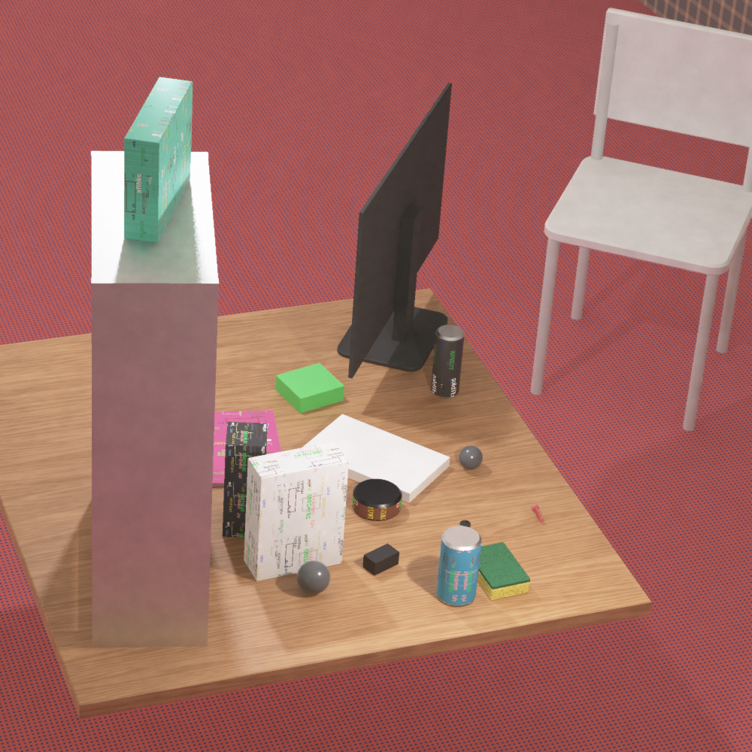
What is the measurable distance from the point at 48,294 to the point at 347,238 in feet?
2.756

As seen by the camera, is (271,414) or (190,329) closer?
(190,329)

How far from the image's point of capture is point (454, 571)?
396.3 cm

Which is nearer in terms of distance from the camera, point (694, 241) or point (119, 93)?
point (694, 241)

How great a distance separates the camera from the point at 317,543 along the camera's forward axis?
4.037m

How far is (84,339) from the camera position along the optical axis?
15.162 feet

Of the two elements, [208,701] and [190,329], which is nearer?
[190,329]

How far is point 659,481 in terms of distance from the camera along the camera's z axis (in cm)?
561.3

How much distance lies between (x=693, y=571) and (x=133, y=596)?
6.123 feet

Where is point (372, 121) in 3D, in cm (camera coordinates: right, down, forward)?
(-1.0, -74.0, 705.5)

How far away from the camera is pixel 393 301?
4.620 metres

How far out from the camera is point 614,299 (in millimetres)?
6291

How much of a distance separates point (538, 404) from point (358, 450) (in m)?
1.583

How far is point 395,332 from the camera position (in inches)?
183.37

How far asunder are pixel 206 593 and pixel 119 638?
161mm

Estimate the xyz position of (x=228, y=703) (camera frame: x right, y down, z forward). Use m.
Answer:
(-0.295, 0.657, 4.868)

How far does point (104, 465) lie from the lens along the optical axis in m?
3.669
